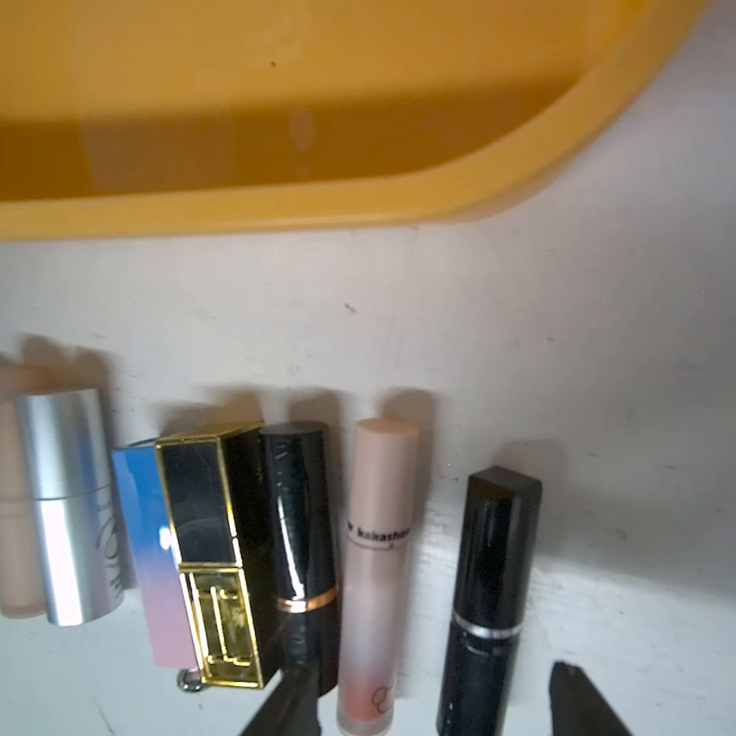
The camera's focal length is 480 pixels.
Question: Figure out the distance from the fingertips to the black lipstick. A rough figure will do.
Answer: approx. 4 cm

